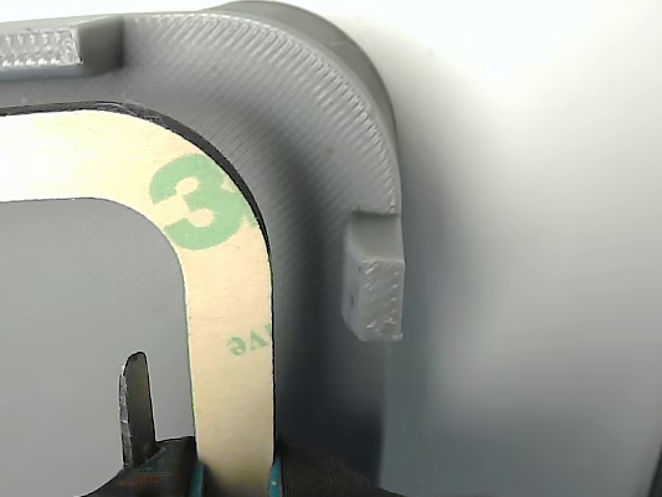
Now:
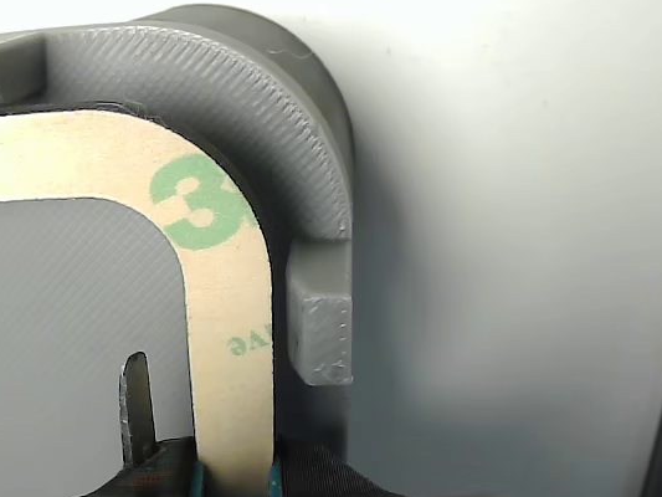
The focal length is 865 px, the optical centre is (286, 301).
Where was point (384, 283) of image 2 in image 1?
[421, 270]
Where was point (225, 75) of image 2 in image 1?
[290, 62]
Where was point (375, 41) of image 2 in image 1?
[419, 42]
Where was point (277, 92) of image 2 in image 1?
[338, 79]
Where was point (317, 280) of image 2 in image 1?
[373, 245]
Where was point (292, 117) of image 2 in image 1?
[351, 102]
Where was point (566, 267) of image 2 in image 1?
[591, 260]
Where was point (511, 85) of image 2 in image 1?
[543, 86]
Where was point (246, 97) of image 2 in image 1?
[309, 82]
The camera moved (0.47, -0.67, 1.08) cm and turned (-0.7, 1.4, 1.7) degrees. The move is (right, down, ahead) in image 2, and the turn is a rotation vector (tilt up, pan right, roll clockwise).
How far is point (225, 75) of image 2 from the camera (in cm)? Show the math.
Same point in image 1: (290, 62)
Lens distortion: too large to triangulate
Depth by eye ≈ 11.1 cm
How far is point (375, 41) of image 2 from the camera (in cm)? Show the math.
Same point in image 1: (419, 42)
Lens distortion: too large to triangulate
Depth by eye ≈ 16.0 cm
